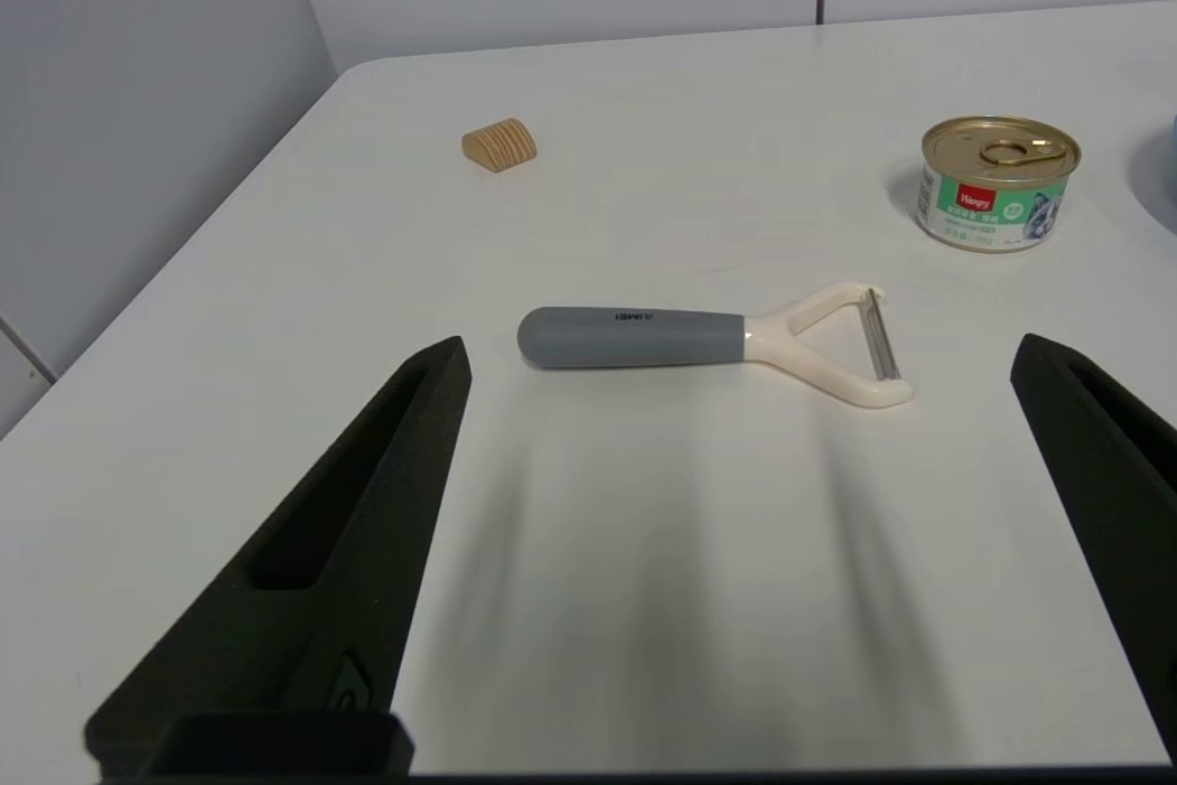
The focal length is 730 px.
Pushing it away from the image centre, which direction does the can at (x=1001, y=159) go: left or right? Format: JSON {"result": "right"}
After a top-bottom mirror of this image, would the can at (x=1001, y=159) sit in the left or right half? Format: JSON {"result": "right"}
